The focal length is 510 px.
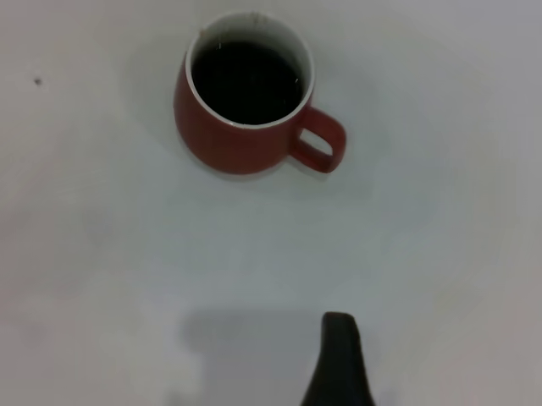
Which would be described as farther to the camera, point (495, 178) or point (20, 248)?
point (495, 178)

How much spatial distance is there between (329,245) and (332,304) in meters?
0.044

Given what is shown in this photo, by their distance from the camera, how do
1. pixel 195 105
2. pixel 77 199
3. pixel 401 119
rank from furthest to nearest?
1. pixel 401 119
2. pixel 77 199
3. pixel 195 105

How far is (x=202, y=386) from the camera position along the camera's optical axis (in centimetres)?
35.2

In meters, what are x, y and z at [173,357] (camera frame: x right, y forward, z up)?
(-0.063, 0.352, -0.102)

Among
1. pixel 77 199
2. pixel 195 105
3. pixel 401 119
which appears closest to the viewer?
pixel 195 105

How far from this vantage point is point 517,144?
44.8cm

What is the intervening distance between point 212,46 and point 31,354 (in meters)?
0.239

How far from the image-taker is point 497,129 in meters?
0.448

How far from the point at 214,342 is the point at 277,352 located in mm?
45

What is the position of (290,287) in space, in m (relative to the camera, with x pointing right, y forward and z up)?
(0.018, 0.380, -0.059)

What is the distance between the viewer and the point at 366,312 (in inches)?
15.21

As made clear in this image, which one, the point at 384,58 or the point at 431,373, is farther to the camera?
the point at 384,58

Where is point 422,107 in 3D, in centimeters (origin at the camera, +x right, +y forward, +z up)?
(13.2, 43.8, 8.4)

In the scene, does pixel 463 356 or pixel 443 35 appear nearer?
pixel 463 356

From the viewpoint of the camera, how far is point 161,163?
38.4cm

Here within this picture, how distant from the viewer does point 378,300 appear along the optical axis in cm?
39.0

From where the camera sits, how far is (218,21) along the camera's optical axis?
13.72 inches

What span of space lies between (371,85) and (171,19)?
0.562ft

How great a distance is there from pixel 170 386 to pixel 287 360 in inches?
3.23

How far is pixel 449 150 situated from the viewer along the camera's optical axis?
43.3cm

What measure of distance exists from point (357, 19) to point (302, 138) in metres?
0.127

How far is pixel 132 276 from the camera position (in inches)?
14.17
